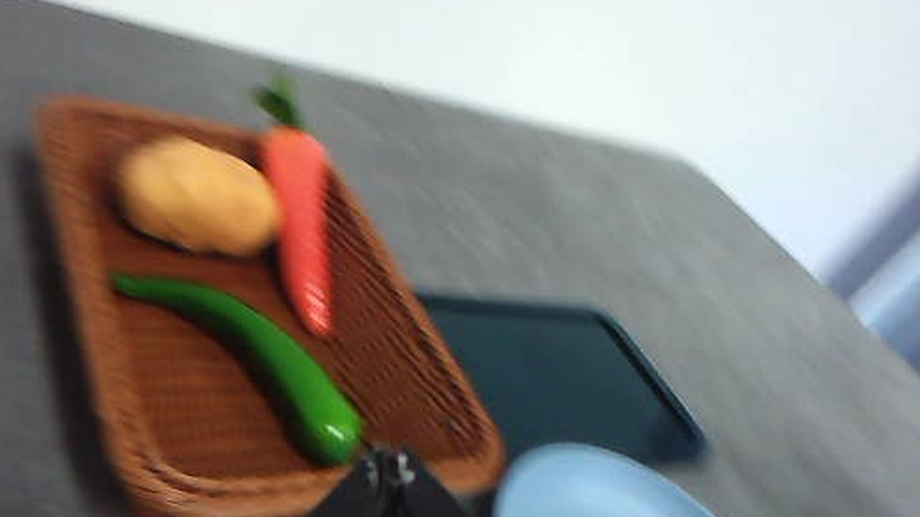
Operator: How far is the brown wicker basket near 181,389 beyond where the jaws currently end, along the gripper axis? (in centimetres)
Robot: 26.7 cm
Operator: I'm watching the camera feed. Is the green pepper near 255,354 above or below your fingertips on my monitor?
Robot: above
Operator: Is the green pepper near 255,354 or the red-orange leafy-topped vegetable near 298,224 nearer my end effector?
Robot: the green pepper
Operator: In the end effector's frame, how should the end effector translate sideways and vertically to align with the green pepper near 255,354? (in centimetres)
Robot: 7.0 cm left, 10.5 cm down
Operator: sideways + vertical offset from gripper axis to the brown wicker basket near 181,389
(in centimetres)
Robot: 10.4 cm left, 11.6 cm down
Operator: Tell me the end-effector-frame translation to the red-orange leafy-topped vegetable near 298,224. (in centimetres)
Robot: 5.6 cm left, 6.2 cm down, 38.6 cm forward
